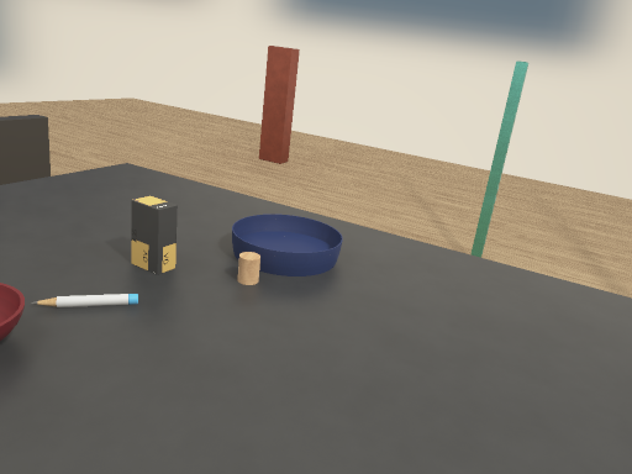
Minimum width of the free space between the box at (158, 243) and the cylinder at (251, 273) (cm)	6.9 centimeters
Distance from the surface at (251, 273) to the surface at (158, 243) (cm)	9.9 centimeters
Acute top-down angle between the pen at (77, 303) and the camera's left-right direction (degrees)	19 deg
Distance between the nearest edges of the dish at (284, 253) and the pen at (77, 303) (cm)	13.8 centimeters
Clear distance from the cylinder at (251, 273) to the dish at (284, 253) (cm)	1.4 centimeters
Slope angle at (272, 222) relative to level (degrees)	84 deg
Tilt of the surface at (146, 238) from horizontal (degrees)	90 deg
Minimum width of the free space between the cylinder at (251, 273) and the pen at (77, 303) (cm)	10.7 centimeters
